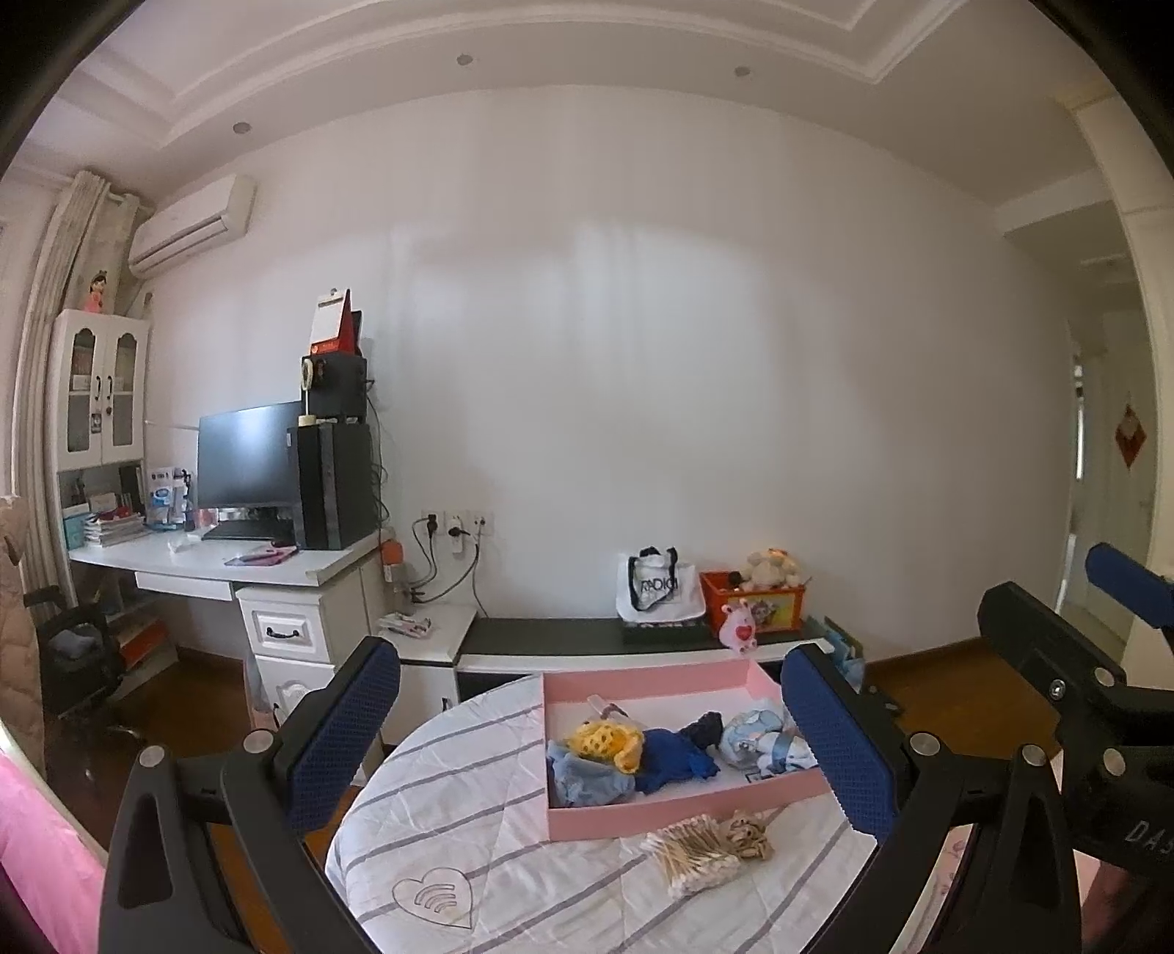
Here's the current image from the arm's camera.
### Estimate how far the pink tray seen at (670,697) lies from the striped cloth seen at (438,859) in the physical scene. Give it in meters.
~0.361 meters

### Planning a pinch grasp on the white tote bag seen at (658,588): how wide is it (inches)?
Around 10.4 inches across.

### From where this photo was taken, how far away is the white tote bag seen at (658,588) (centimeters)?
Somewhere near 141.2 centimeters.

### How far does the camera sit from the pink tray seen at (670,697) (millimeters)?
Approximately 554 millimeters.

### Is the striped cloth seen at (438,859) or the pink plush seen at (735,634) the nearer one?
The striped cloth is closest.

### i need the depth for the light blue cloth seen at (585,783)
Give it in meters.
It's about 0.350 meters away.

